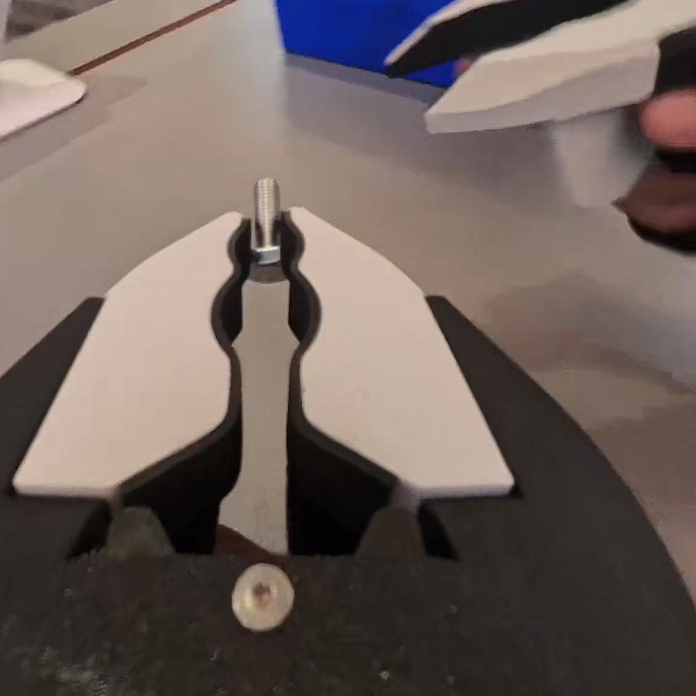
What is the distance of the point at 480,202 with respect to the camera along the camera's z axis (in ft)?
0.980

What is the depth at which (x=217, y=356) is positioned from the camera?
0.081 m

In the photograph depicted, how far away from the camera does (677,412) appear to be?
8.73 inches

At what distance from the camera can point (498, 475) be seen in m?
0.073

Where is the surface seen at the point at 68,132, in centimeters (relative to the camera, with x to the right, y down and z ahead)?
(-23.3, -17.8, 35.7)

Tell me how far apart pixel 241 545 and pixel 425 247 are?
0.172 meters

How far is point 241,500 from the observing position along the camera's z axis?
19.6 cm

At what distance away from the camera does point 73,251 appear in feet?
0.899

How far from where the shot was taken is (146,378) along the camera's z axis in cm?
7.6

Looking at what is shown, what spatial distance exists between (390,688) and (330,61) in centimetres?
47.6

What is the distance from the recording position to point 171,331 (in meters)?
0.084

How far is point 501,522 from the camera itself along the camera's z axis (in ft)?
0.224

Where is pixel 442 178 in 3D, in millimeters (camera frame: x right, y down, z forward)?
(58, -109, 313)

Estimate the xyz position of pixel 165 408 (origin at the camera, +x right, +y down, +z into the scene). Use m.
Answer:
(-0.027, 0.008, 0.073)
